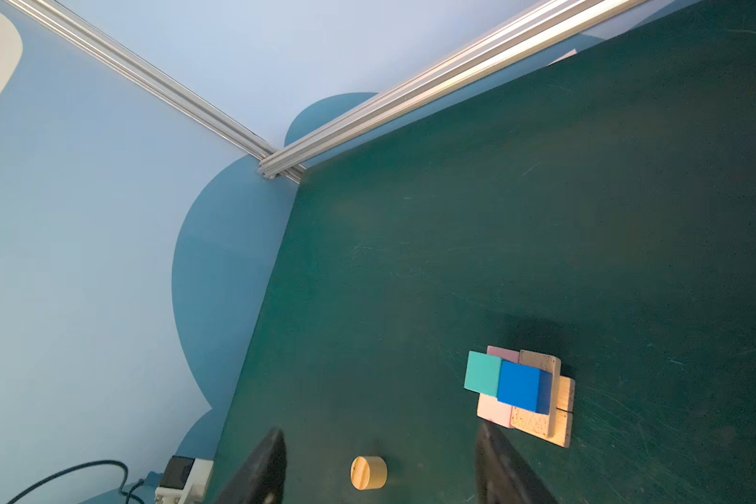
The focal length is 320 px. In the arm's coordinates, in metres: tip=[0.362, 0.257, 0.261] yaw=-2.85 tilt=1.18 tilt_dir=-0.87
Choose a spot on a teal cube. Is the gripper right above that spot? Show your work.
Teal cube: pixel (483, 365)
Going straight down, the gripper lands at: (587, 456)
Offset right in the image ≈ -0.045 m
Offset up in the image ≈ 0.064 m
Image right, in the arm's axes = (cos(yaw), sin(yaw)) = (cos(-2.85), sin(-2.85)) = (-0.958, -0.287)
Image up, in the arm's axes = (-sin(yaw), cos(yaw)) = (0.287, -0.958)
Move = offset right × image right + offset up × image up = -0.045 × (-0.958, -0.287) + 0.064 × (0.287, -0.958) = (0.061, -0.048) m
Target = tip + move = (0.362, 0.257) + (0.061, -0.048) = (0.423, 0.209) m
Length of the move = √(0.061² + (-0.048)²) = 0.078 m
Lined up (within 0.02 m)? 0.078 ≥ 0.02, so no
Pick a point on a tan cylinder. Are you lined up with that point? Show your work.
Tan cylinder: pixel (370, 468)
Going straight down, the gripper lands at: (587, 456)
Offset right in the image ≈ -0.208 m
Offset up in the image ≈ -0.005 m
Image right, in the arm's axes = (cos(yaw), sin(yaw)) = (cos(-2.85), sin(-2.85)) = (-0.958, -0.287)
Image up, in the arm's axes = (-sin(yaw), cos(yaw)) = (0.287, -0.958)
Move = offset right × image right + offset up × image up = -0.208 × (-0.958, -0.287) + (-0.005) × (0.287, -0.958) = (0.198, 0.064) m
Target = tip + move = (0.362, 0.257) + (0.198, 0.064) = (0.560, 0.321) m
Length of the move = √(0.198² + 0.064²) = 0.208 m
Lined up (within 0.02 m)? 0.208 ≥ 0.02, so no
